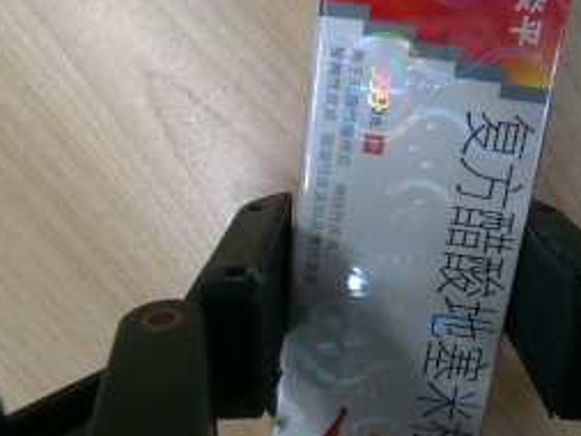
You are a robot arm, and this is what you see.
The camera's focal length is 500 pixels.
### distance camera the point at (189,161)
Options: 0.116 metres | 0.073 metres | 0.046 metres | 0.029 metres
0.116 metres

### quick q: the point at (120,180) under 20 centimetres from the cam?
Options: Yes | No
Yes

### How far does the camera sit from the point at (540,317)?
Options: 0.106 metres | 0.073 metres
0.073 metres

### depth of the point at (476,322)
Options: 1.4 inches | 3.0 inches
3.0 inches

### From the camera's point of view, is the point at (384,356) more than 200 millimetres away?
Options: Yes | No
No

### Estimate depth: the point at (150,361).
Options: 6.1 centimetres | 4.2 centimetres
6.1 centimetres

